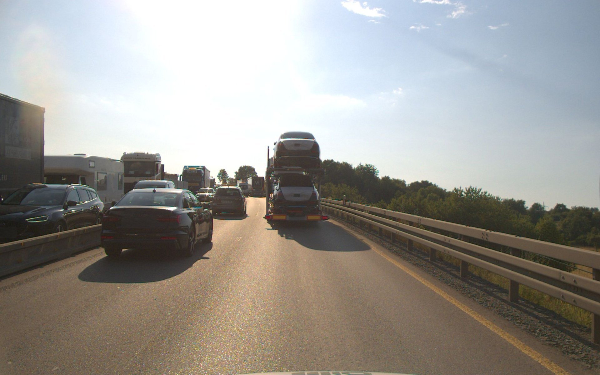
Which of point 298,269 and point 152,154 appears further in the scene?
point 152,154

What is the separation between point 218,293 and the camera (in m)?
7.21

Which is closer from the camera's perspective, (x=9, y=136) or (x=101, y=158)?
(x=9, y=136)

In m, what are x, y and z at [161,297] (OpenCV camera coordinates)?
(-1.99, 1.50, 6.97)

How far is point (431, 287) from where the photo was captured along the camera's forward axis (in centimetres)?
783

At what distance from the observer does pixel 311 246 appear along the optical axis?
13535mm

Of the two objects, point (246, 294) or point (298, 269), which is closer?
point (246, 294)

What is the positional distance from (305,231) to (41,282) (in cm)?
1113

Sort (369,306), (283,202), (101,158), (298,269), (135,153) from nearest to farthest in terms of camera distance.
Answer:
(369,306) < (298,269) < (283,202) < (101,158) < (135,153)

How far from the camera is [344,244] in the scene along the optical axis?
14.0 m

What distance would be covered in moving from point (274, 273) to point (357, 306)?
2.70m

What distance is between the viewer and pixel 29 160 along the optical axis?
16.4 meters

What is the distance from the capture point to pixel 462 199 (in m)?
79.7

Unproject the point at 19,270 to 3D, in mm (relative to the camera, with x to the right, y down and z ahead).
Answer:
(-4884, 1405, 8625)

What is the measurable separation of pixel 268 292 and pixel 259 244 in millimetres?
6374

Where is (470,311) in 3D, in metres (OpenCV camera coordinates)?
(2.08, 1.53, 6.37)

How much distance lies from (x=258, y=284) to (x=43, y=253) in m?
4.67

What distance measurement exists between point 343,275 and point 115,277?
12.8 ft

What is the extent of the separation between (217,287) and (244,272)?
1.46 m

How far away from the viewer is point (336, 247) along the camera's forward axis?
44.1ft

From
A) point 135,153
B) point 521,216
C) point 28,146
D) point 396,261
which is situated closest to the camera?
point 396,261

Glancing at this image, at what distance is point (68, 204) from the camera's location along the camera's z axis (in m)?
12.8

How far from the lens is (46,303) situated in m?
6.38
